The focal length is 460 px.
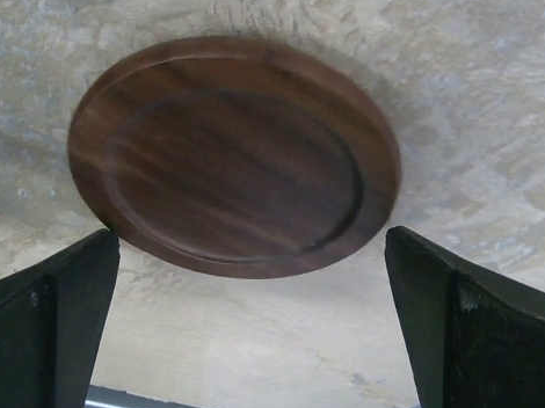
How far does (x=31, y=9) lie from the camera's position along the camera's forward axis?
97mm

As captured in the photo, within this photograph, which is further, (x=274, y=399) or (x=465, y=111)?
(x=274, y=399)

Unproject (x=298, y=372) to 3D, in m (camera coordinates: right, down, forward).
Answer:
(0.013, 0.088, 0.240)

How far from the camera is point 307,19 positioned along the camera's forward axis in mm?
103

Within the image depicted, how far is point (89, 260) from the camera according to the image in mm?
123

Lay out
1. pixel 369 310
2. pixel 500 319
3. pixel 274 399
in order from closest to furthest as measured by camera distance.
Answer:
pixel 500 319 → pixel 369 310 → pixel 274 399

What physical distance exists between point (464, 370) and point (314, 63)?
0.074 meters

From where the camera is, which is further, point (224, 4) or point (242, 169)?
point (242, 169)

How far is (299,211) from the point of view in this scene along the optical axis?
132 mm

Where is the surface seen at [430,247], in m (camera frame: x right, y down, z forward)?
(0.042, 0.011, 0.122)

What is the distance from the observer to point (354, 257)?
0.169 m

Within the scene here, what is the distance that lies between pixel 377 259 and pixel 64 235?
0.367 feet

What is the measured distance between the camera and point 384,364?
0.237 metres

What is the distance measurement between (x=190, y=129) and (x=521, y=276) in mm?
146

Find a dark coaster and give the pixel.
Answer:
[233, 155]

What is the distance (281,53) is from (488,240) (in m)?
0.110

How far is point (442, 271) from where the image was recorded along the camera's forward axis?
0.351 feet

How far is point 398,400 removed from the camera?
273 millimetres
